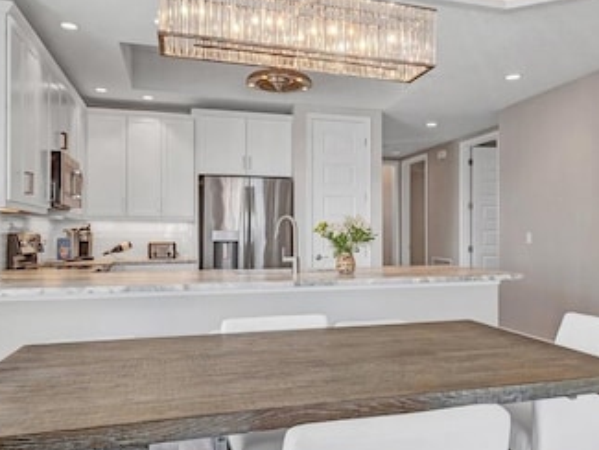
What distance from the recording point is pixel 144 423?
114 centimetres

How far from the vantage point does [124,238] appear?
19.5ft

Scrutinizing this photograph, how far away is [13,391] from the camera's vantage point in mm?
1405

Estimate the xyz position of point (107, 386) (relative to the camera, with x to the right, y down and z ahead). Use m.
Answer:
(-0.48, 0.42, 1.44)

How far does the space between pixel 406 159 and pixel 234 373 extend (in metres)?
7.81

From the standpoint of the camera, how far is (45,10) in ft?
11.4

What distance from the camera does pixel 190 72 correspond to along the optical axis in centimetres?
522

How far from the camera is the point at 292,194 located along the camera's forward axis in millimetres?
5751

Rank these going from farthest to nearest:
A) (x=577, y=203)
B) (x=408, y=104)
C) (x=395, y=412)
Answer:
(x=408, y=104)
(x=577, y=203)
(x=395, y=412)

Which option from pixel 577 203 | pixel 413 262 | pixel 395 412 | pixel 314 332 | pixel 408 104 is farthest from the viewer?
pixel 413 262

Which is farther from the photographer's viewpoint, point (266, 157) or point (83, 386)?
point (266, 157)

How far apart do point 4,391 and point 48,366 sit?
288 mm

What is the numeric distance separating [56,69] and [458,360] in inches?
147

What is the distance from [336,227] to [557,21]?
117 inches

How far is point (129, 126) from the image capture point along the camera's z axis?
567 centimetres

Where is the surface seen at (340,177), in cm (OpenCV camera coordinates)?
(45, -49, 575)

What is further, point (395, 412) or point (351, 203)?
point (351, 203)

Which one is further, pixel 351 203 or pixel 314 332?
pixel 351 203

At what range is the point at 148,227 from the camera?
5963 mm

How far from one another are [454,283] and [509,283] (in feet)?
9.10

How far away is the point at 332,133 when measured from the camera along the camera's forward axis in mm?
5741

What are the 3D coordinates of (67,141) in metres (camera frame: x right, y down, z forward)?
(-1.80, -0.65, 4.54)

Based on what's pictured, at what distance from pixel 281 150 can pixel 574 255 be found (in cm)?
307
